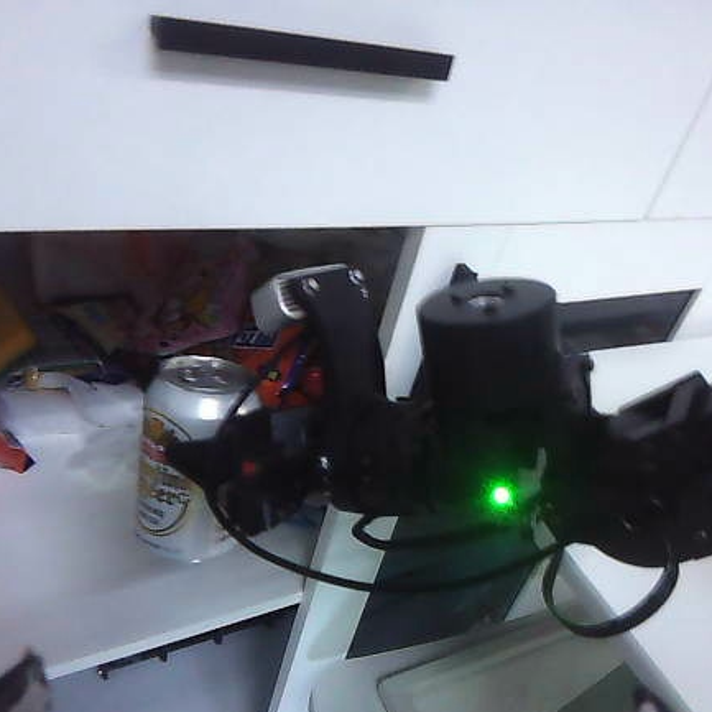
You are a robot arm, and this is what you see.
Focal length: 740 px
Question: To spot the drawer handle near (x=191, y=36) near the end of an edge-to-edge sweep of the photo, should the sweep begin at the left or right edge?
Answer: right

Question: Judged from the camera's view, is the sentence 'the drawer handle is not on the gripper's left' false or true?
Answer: false

